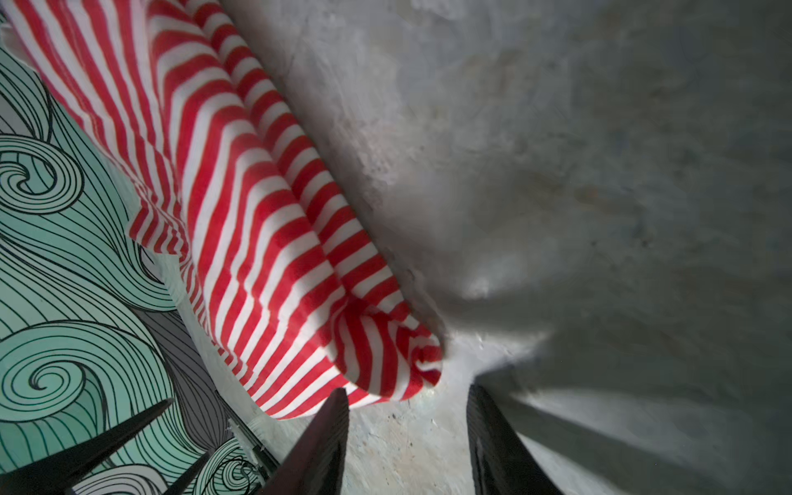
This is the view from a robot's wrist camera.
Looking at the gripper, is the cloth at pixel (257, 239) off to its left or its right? To bring the tool in line with the cloth at pixel (257, 239), nudge it left.
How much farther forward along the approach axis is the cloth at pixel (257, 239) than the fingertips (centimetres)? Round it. Looking down the gripper's axis, the fingertips are behind the cloth at pixel (257, 239) by 2 cm.
